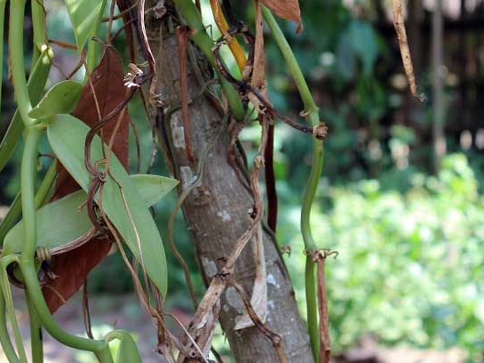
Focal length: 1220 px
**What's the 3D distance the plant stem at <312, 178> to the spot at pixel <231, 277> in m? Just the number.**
0.112

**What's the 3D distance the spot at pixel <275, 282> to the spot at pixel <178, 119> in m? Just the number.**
0.146

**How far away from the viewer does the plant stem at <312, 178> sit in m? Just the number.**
0.963

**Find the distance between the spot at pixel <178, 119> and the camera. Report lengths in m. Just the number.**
0.953

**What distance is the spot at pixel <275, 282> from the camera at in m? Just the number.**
0.941

